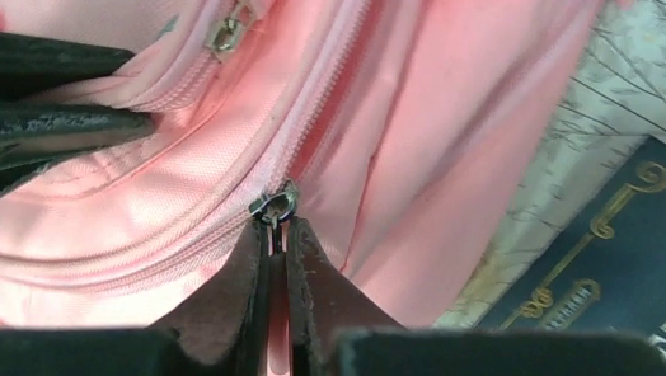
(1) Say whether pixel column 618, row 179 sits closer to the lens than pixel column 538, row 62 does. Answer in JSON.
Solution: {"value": false}
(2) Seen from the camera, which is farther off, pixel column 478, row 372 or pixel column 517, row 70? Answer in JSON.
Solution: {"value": "pixel column 517, row 70"}
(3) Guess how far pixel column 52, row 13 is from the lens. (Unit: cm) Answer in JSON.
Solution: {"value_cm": 16.9}
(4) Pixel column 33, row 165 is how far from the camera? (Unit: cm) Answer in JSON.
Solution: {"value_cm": 14.5}
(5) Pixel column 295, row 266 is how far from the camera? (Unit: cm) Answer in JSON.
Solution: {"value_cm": 10.6}
